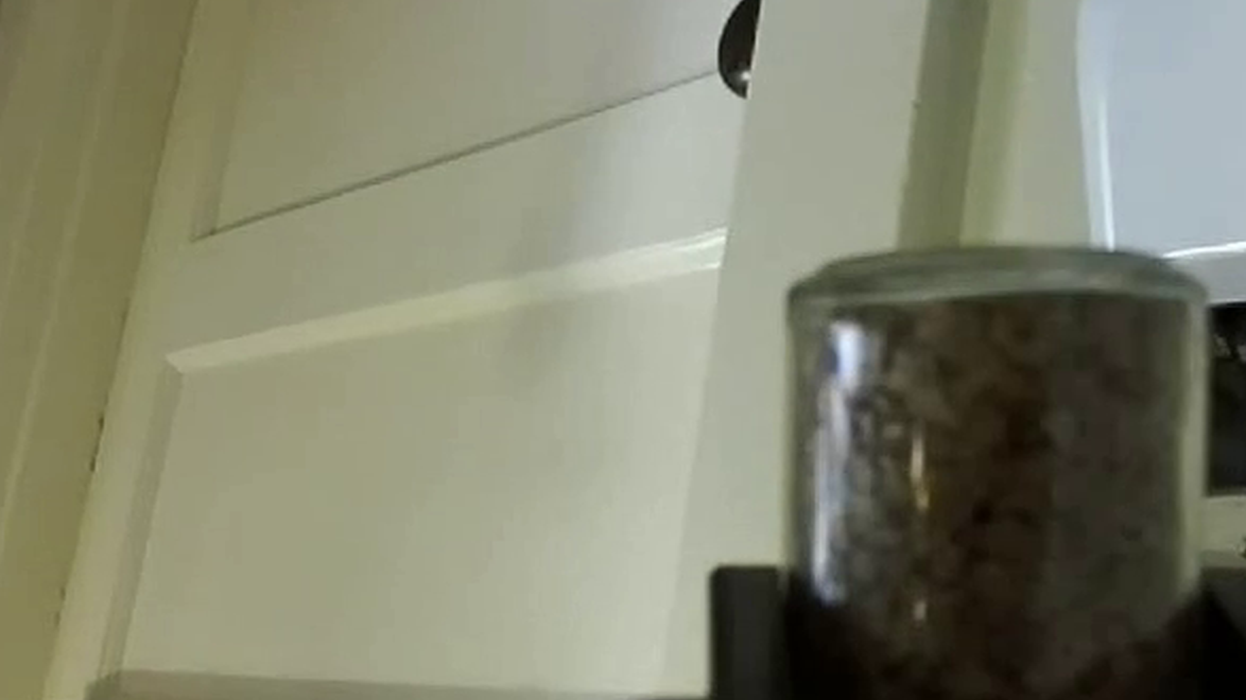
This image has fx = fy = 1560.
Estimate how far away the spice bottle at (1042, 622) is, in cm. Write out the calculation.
True span ≈ 3.8 cm
Endpoints: (796, 615), (1186, 627)
Span in the image = √((1186 - 796)² + (627 - 615)²) = 390 px
Depth = focal length × true span / span in the image = 1560 × 3.8 / 390 = 15.2 cm
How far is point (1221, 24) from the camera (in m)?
0.387
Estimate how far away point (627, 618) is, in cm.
78.1
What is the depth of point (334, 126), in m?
1.137
